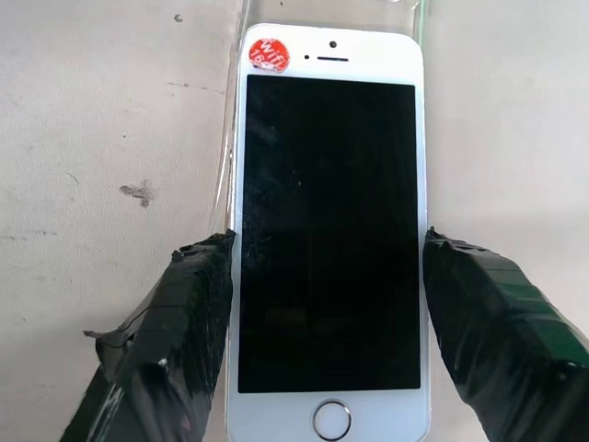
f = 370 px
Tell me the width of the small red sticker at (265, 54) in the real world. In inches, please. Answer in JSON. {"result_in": 0.4}
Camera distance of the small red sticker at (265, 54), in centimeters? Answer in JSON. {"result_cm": 10.0}
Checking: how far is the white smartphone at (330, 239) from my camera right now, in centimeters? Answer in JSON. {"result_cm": 9.6}
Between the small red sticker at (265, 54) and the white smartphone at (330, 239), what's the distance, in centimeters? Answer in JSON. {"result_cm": 5.4}
